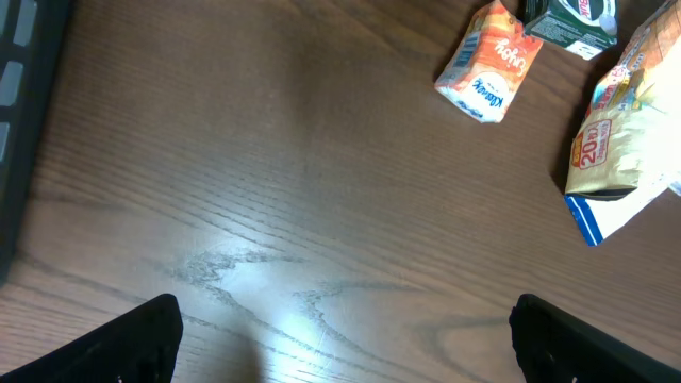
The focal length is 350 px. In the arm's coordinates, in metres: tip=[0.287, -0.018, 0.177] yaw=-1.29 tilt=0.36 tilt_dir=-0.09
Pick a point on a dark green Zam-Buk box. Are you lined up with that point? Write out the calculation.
Dark green Zam-Buk box: pixel (570, 22)
Going straight down, the gripper lands at: (309, 206)
Error right in the picture ~ 0.177 m
Error up in the picture ~ 0.135 m
Picture right, in the arm's axes = (cos(yaw), sin(yaw)) = (cos(-1.29), sin(-1.29)) = (0.277, -0.961)
Picture up, in the arm's axes = (-sin(yaw), cos(yaw)) = (0.961, 0.277)
Move = error right * picture right + error up * picture up = 0.177 * (0.277, -0.961) + 0.135 * (0.961, 0.277) = (0.179, -0.133) m
New position = tip + move = (0.287, -0.018) + (0.179, -0.133) = (0.466, -0.151) m
Length of the move = sqrt(0.179**2 + (-0.133)**2) = 0.223 m
Lined up (within 0.02 m)? 0.223 >= 0.02, so no
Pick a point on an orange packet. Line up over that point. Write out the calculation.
Orange packet: pixel (481, 79)
Going straight down, the gripper lands at: (309, 206)
Error right in the picture ~ 0.119 m
Error up in the picture ~ 0.097 m
Picture right, in the arm's axes = (cos(yaw), sin(yaw)) = (cos(-1.29), sin(-1.29)) = (0.277, -0.961)
Picture up, in the arm's axes = (-sin(yaw), cos(yaw)) = (0.961, 0.277)
Move = error right * picture right + error up * picture up = 0.119 * (0.277, -0.961) + 0.097 * (0.961, 0.277) = (0.126, -0.087) m
New position = tip + move = (0.287, -0.018) + (0.126, -0.087) = (0.413, -0.105) m
Length of the move = sqrt(0.126**2 + (-0.087)**2) = 0.153 m
Lined up already (within 0.02 m)? 0.153 >= 0.02, so no
